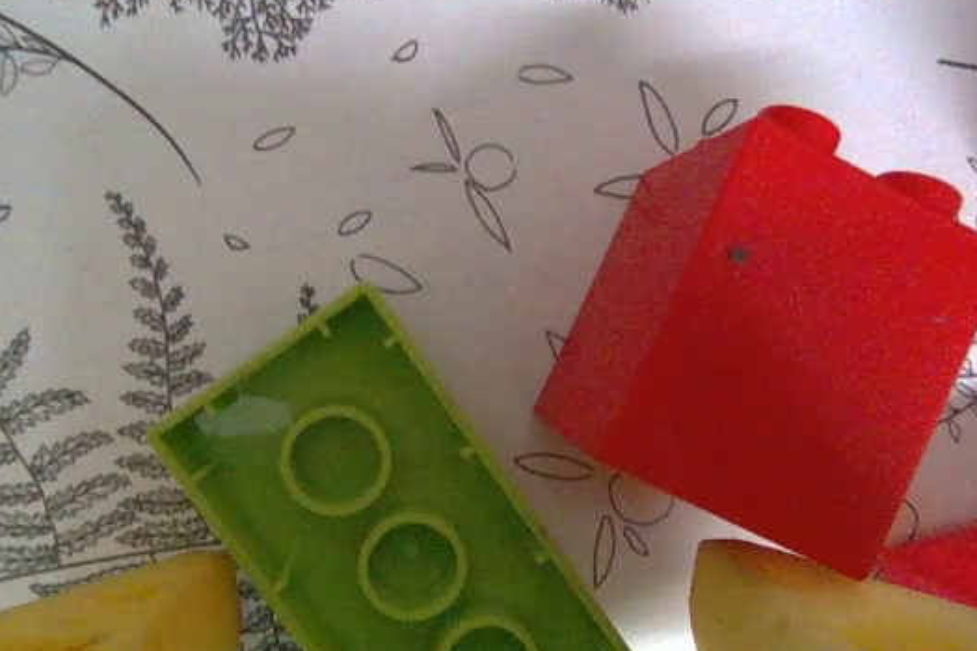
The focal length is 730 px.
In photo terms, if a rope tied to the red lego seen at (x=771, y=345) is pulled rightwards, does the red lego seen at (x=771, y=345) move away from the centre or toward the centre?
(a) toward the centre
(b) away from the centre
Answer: (b) away from the centre
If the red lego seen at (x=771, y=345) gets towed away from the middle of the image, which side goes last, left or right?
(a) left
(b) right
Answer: (a) left
